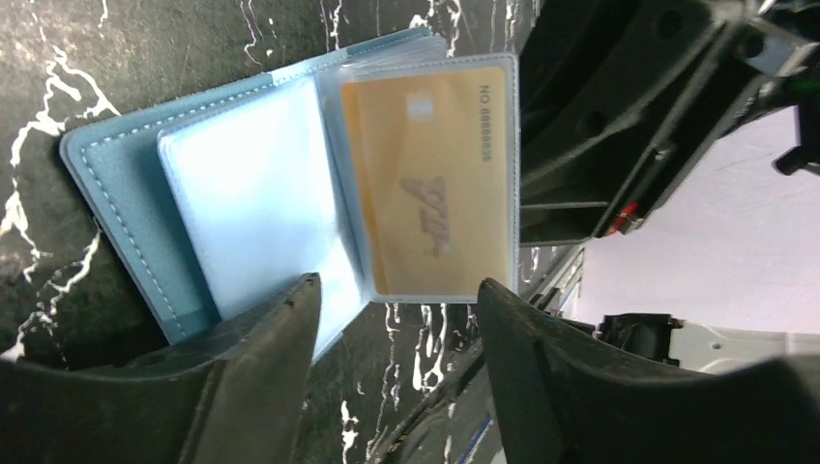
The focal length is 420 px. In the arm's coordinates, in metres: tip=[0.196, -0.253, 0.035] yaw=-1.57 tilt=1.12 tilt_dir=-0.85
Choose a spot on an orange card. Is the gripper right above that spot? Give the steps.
Orange card: pixel (425, 184)
Spot straight below the gripper: (350, 275)
Gap right in the picture ≈ 0.009 m
Gap up in the picture ≈ 0.036 m
Picture right, in the arm's axes = (cos(yaw), sin(yaw)) = (cos(-1.57), sin(-1.57)) = (0.001, -1.000)
Picture up, in the arm's axes = (-sin(yaw), cos(yaw)) = (1.000, 0.001)
Move = gap right × picture right + gap up × picture up = 0.009 × (0.001, -1.000) + 0.036 × (1.000, 0.001) = (0.036, -0.009) m
Target = tip + move = (0.196, -0.253) + (0.036, -0.009) = (0.232, -0.262) m
Distance to move = √(0.036² + (-0.009)²) = 0.037 m
Lined up (within 0.02 m)? 0.037 ≥ 0.02, so no
